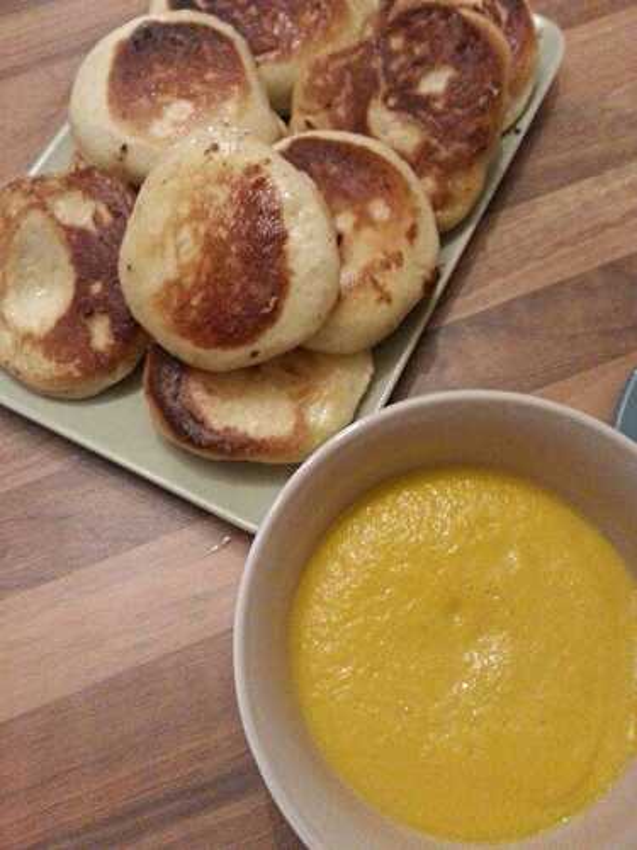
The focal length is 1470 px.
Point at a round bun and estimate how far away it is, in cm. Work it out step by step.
Position in the image: (230, 254)
Endpoints: (214, 136), (243, 366)
Apparent size = √((243 − 214)² + (366 − 136)²) = 232 px
True size ≈ 8.2 cm
Distance = focal length × true size / apparent size = 1470 × 8.2 / 232 = 52.0 cm
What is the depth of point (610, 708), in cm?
42.4
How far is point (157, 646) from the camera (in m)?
0.53
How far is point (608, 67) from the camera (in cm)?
60.0
